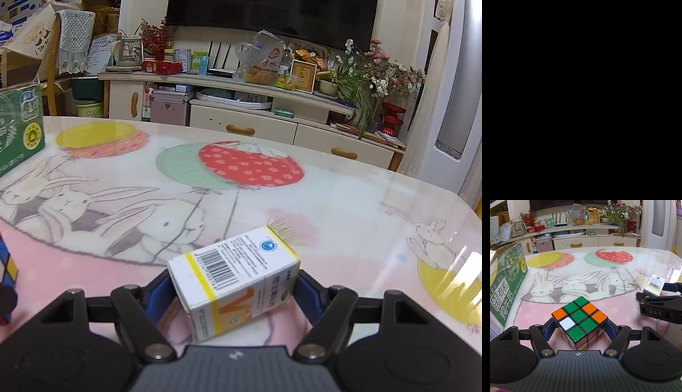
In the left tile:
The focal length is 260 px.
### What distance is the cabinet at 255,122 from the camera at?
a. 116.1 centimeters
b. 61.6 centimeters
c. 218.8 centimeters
a.

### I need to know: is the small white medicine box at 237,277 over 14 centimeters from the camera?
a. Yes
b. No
b.

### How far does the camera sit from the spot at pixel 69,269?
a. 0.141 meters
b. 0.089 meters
a.

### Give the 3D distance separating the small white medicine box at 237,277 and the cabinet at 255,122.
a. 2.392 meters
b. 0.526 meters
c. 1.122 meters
c.

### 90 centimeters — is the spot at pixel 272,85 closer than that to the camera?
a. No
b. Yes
a.

